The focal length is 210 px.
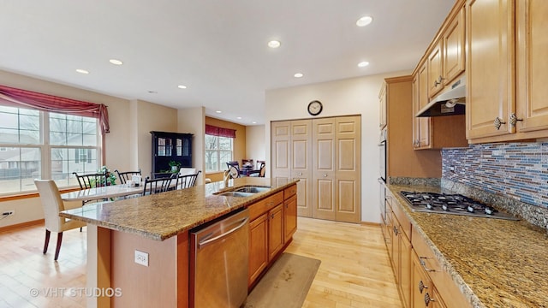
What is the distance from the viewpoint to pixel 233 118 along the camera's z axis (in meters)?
8.37

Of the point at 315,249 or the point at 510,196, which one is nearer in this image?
the point at 510,196

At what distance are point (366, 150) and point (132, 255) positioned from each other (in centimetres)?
368

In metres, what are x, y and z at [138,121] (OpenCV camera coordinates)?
(-3.46, -0.84, 5.41)

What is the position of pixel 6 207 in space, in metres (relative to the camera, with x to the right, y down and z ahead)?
(-4.50, 0.90, 3.57)

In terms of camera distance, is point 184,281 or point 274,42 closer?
point 184,281

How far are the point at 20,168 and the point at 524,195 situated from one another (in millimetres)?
6512

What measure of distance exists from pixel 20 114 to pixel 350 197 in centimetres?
613

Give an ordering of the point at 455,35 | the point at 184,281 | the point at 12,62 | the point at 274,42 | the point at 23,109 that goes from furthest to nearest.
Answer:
the point at 23,109
the point at 12,62
the point at 274,42
the point at 455,35
the point at 184,281

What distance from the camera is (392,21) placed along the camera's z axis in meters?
2.23

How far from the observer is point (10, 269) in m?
2.38

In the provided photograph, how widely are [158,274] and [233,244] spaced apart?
50 centimetres

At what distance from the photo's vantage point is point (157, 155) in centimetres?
570

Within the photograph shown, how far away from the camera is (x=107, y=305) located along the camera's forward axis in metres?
1.37

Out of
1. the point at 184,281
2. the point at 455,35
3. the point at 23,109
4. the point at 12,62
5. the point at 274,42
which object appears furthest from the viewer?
the point at 23,109

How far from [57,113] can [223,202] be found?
4.75 m

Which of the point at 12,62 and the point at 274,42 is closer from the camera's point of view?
the point at 274,42

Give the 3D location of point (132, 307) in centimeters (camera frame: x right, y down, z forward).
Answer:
(-88, 96, 132)

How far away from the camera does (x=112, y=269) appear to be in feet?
4.52

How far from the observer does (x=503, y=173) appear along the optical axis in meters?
1.51

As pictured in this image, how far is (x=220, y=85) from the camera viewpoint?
4395 millimetres

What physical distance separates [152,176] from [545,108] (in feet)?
21.0

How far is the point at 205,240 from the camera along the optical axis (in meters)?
1.31
